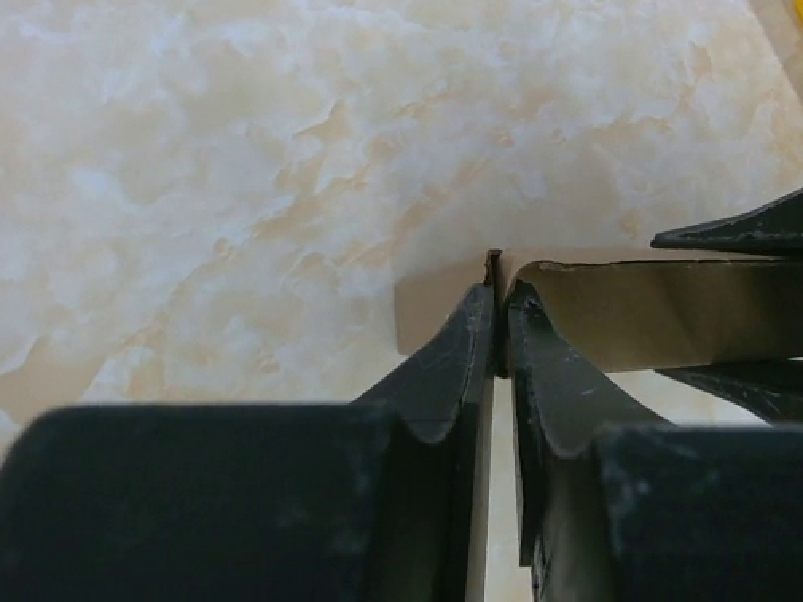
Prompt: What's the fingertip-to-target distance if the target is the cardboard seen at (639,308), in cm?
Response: Roughly 3.7 cm

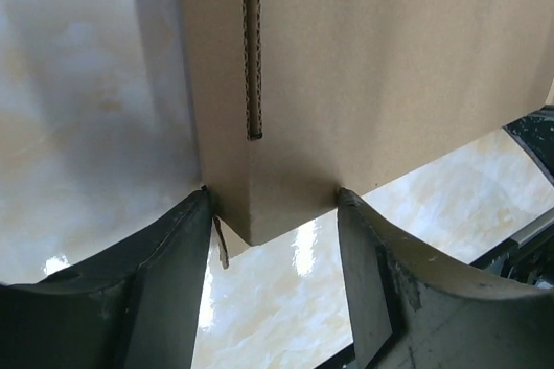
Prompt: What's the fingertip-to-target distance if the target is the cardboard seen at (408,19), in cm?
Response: Roughly 7.5 cm

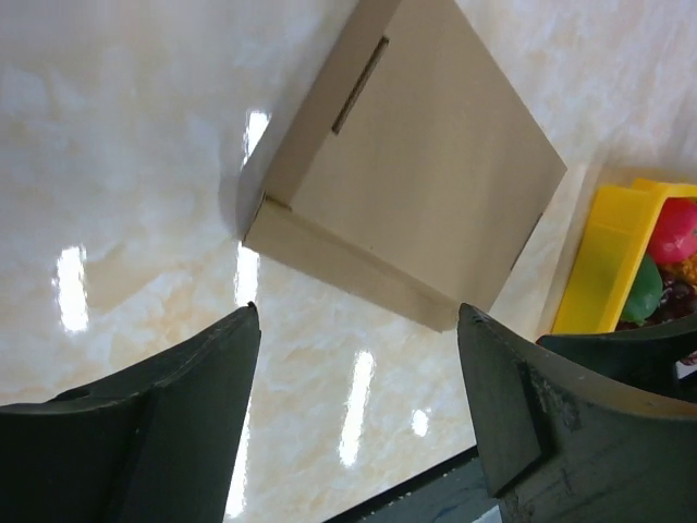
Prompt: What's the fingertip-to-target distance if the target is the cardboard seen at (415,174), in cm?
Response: Roughly 11.1 cm

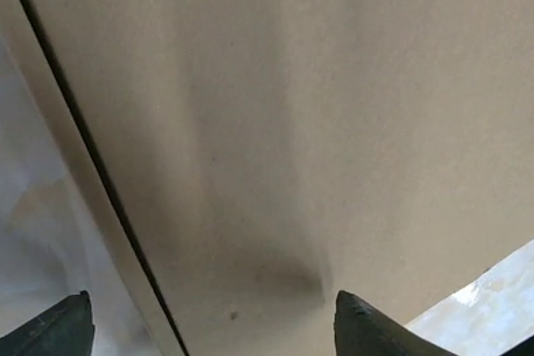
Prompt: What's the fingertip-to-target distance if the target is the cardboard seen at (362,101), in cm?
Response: Roughly 6.7 cm

